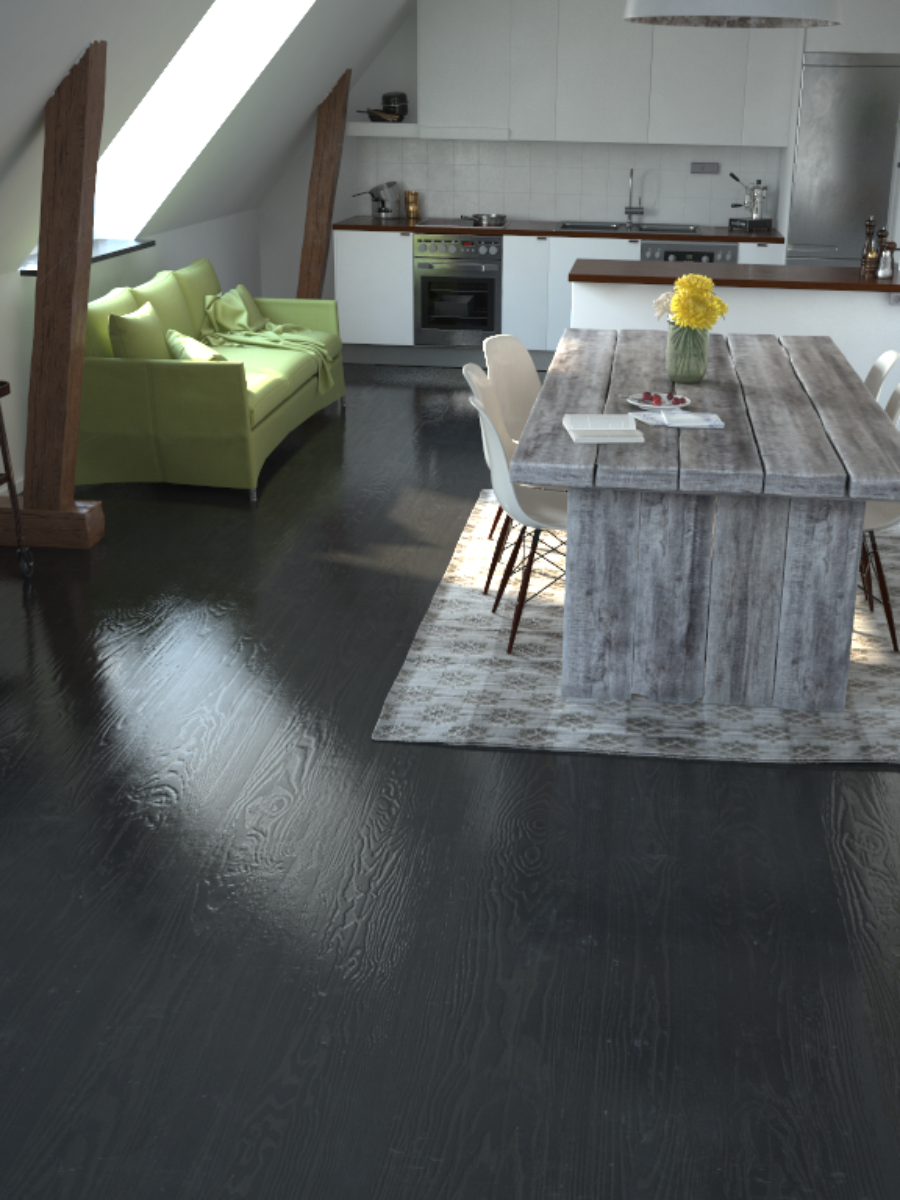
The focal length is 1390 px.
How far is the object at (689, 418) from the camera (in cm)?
425.7
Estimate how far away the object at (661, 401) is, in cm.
444.9
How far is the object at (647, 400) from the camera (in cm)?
444.3
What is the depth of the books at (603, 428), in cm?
407.8
